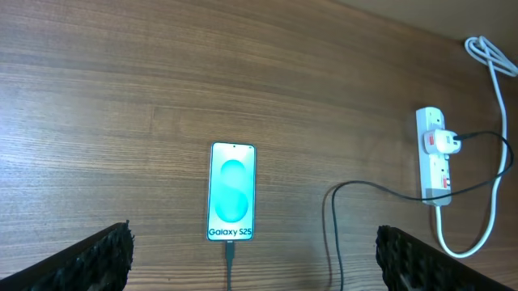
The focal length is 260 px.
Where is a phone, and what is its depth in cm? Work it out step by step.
Location: (231, 213)
Edge pixels: (230, 239), (232, 143)
Size in the image = √((232 − 230)² + (239 − 143)²) = 96 px
Real size ≈ 14.4 cm
Depth = focal length × real size ÷ size in the image = 260 × 14.4 ÷ 96 = 39.0 cm
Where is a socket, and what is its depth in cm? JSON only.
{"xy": [434, 162], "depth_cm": 53.2}
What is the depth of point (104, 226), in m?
0.340
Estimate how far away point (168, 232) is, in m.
0.365
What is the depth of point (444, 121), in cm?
60.2
